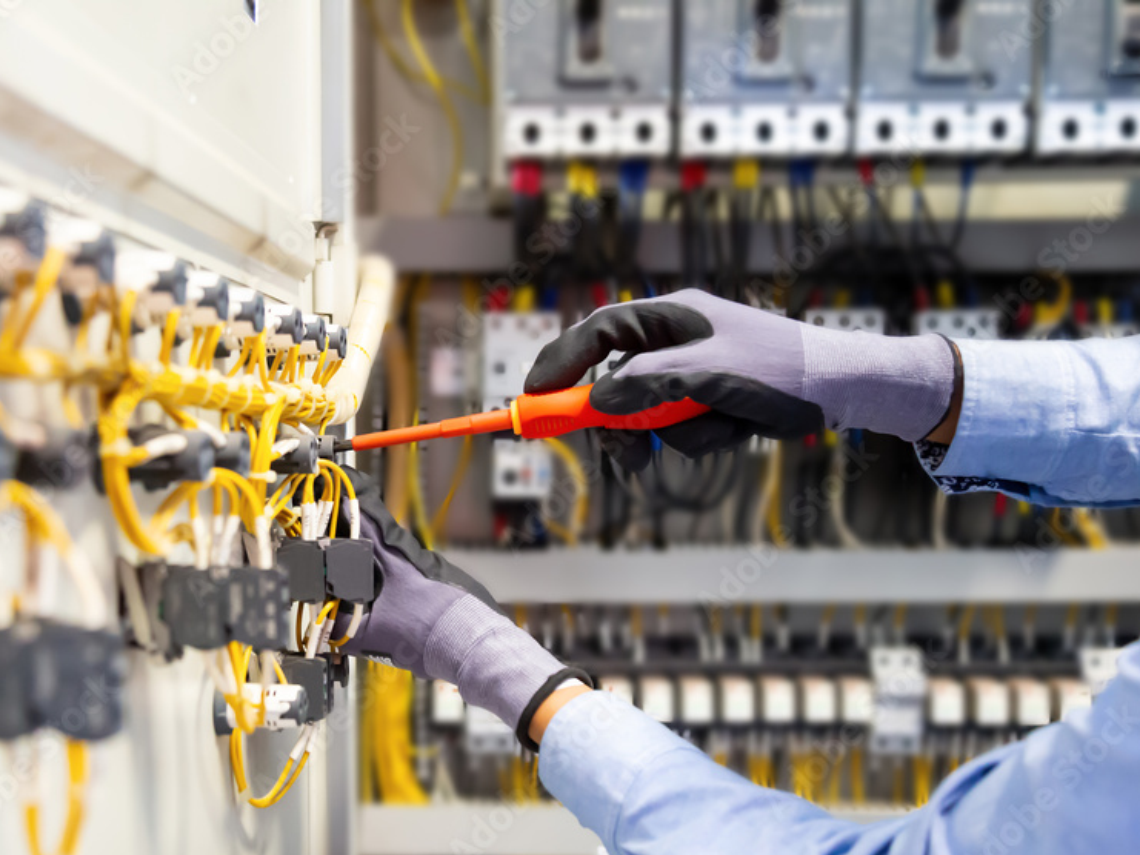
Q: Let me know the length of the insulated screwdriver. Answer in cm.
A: It comes to about 20.6 cm.
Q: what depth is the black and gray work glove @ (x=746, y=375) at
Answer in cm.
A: 63.6 cm or so.
